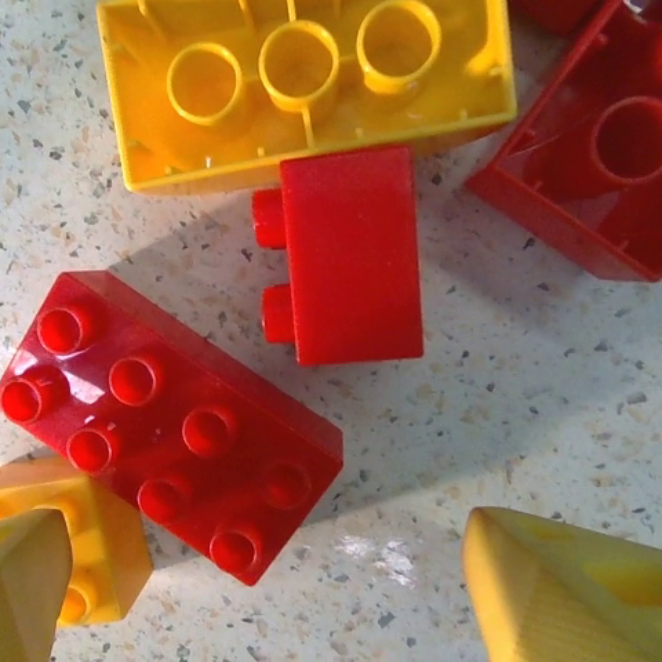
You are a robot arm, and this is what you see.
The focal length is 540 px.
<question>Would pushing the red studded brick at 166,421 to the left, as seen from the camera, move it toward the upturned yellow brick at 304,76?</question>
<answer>No</answer>
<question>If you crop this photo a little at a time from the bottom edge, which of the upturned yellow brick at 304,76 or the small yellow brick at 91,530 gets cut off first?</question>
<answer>The small yellow brick</answer>
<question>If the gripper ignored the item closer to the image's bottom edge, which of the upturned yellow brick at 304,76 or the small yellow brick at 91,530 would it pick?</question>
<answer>The upturned yellow brick</answer>
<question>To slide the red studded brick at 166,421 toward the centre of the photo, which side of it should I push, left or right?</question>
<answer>Left</answer>
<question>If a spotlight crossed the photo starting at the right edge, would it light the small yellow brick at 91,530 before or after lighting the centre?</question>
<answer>After</answer>
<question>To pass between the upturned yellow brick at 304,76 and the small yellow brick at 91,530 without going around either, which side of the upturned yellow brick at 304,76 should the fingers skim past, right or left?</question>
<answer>Left</answer>
